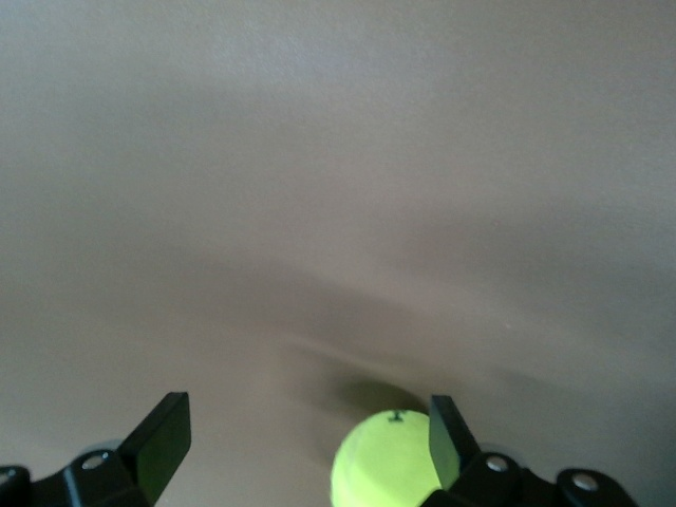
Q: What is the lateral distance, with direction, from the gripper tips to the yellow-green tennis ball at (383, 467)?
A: right 1.1 inches
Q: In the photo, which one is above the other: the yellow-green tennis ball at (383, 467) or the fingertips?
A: the fingertips
